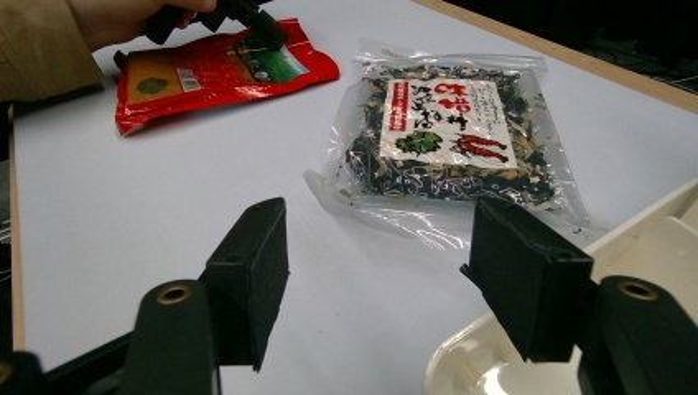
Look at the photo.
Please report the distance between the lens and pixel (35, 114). 35.9 centimetres or so.
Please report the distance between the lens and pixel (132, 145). 31.7 centimetres or so.
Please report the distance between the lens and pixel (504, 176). 24.8 centimetres or so.
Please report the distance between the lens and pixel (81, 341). 20.0 centimetres or so.
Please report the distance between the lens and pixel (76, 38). 33.9 centimetres or so.
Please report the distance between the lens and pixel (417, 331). 19.2 centimetres or so.
